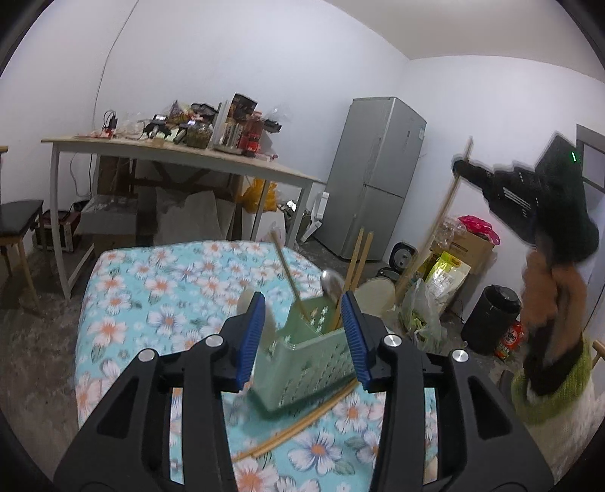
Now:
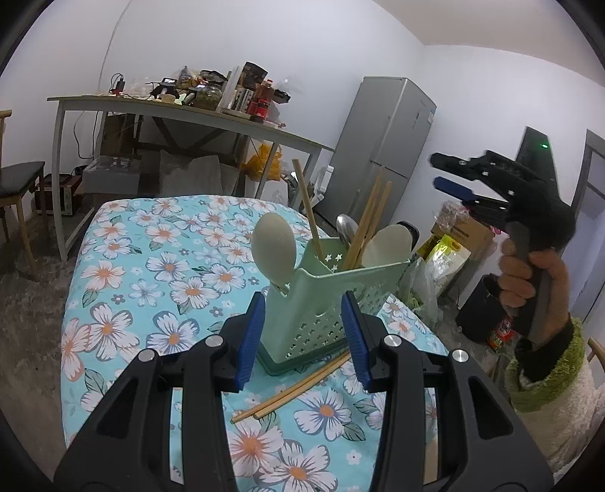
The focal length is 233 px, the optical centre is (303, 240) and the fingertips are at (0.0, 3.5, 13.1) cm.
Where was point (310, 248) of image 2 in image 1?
[294, 310]
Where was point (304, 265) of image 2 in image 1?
[288, 328]
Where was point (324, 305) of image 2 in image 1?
[309, 362]
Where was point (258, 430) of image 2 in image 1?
[256, 467]
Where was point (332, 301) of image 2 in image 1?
[316, 359]
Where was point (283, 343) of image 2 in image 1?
[273, 395]
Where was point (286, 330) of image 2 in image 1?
[274, 386]
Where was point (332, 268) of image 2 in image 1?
[317, 329]
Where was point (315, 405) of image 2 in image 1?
[308, 445]
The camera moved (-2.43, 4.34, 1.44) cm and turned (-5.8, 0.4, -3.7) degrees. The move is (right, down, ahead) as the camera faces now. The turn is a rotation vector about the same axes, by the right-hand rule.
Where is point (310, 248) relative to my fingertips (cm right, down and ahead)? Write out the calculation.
In image 1: (294, 310)
Lens distortion: small
Without the rotation = (294, 310) rotated by (5.8, -0.4, 3.7) degrees = (289, 284)
Parallax in y = 284 - 248 = 36 px
Pixels from centre = 284 - 240 = 44 px
Depth = (focal length * move down - pixels from centre * move ahead) / parallax = (233 * 4.34 - 44 * 1.44) / 36 = (1011.22 - 63.36) / 36 = 947.86 / 36 = 26.3 cm
Right of the camera = (x - centre x) * depth / focal length = (310 - 303) * 26.3 / 233 = 0.8 cm
Down from the camera = (y - centre y) * depth / focal length = (248 - 240) * 26.3 / 233 = 0.9 cm
Offset = (right, down, depth) - fingertips = (0.8, 0.9, 26.3) - (0.0, 3.5, 13.1) = (0.8, -2.6, 13.2) cm
Between the fingers? no
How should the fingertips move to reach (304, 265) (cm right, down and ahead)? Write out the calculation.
In image 1: (288, 328)
Lens distortion: too large to triangulate
Estimated depth ~ 26.1 cm
Right of the camera = (x - centre x) * depth / focal length = (304 - 303) * 26.1 / 233 = 0.1 cm
Down from the camera = (y - centre y) * depth / focal length = (265 - 240) * 26.1 / 233 = 2.8 cm
Offset = (right, down, depth) - fingertips = (0.1, 2.8, 26.1) - (0.0, 3.5, 13.1) = (0.1, -0.7, 13.0) cm
Between the fingers? no
